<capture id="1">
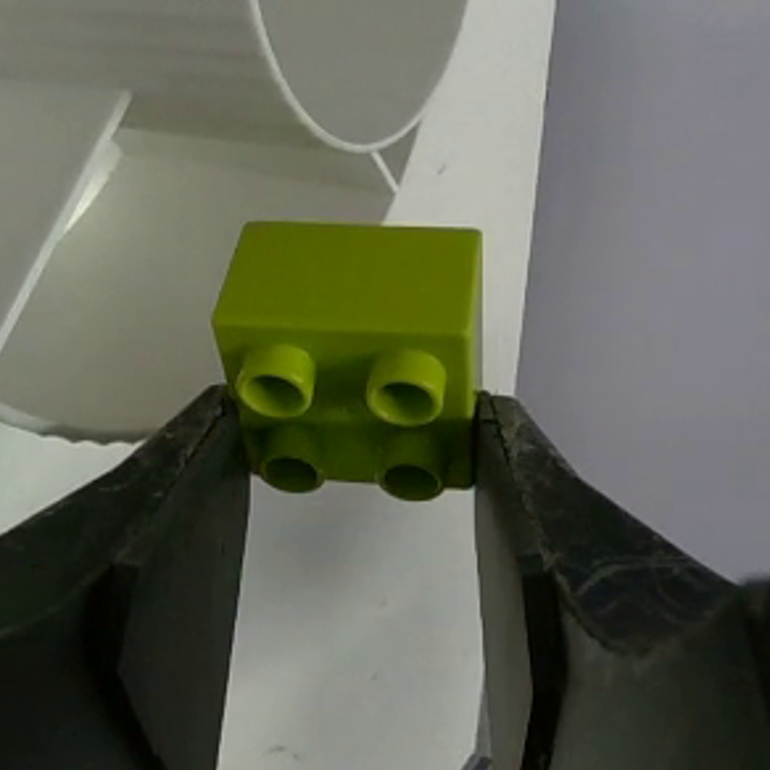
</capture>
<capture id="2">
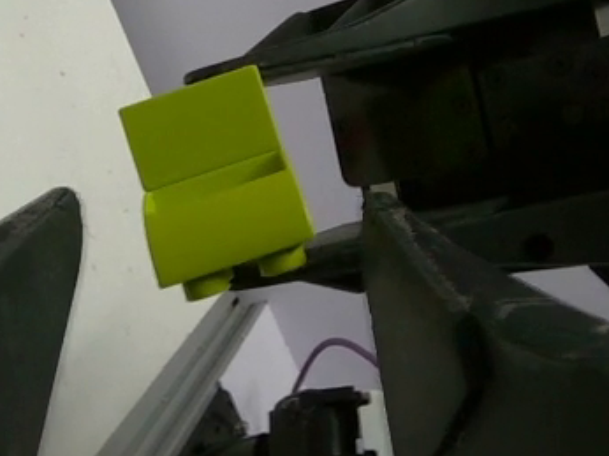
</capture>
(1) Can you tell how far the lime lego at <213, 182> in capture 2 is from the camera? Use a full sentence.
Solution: The lime lego at <213, 182> in capture 2 sits 14.5 centimetres from the camera.
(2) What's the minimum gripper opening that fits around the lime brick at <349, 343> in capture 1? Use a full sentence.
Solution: The width across the lime brick at <349, 343> in capture 1 works out to 3.2 centimetres.
